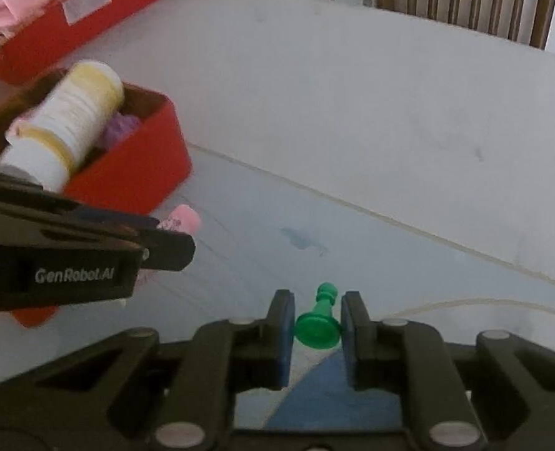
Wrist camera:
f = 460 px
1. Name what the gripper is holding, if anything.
A small green pawn
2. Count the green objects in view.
There is one green object.
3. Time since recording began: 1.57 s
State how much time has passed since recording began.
1.57 seconds have passed since recording began.
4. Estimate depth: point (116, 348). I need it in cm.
8.5
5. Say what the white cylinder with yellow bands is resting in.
A red box
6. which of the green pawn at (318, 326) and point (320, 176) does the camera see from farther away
point (320, 176)
